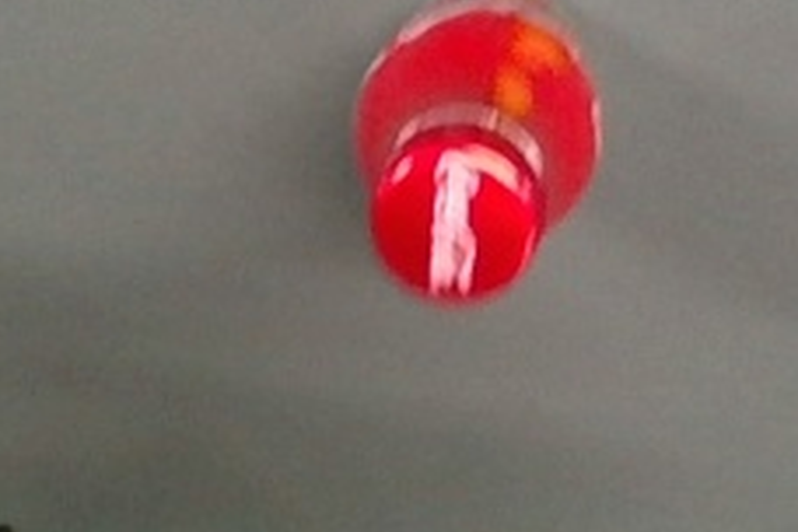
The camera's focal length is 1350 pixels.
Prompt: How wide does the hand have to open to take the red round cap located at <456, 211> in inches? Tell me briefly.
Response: 1.0 inches

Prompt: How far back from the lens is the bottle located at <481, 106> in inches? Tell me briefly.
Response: Maybe 8.8 inches.

